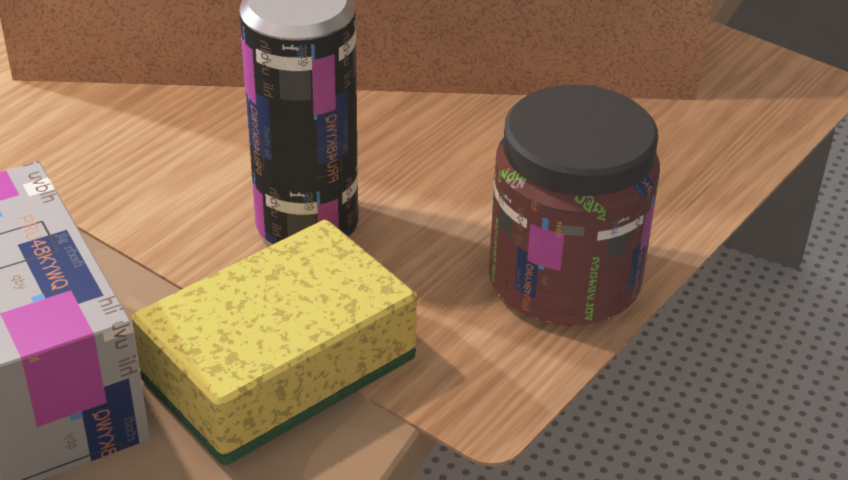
How far off is the sponge seen at <275, 339> from the can seen at <301, 113>? In centimeters, please. No need to be exact. Reply in plain English.
That's roughly 11 cm.
How far is the jar seen at <573, 204> to the spot at <412, 310>? In centimeters, please. No need to be exact. Reply in plain English.
Around 9 cm.
Looking at this photo, what's the depth of the can seen at <301, 113>? In centimeters, please. No need to be exact. Reply in plain English.
About 66 cm from the camera.
i need the depth for the spot at <343, 56>
In centimeters, please. No need to be exact. Reply in plain English.
Maybe 66 cm.
For the log: distance between the spot at <239, 391> and the spot at <401, 342>? In centimeters, please. No need to be exact. Reply in plain English.
Just about 9 cm.
What distance is the sponge seen at <275, 339> from the camera at? In centimeters, please. No need to be exact. Reply in plain English.
That's 62 cm.
Work out how far the spot at <401, 342> is from the camera's viewpoint. In centimeters, please. No need to be exact. Reply in plain English.
The spot at <401, 342> sits about 65 cm away.
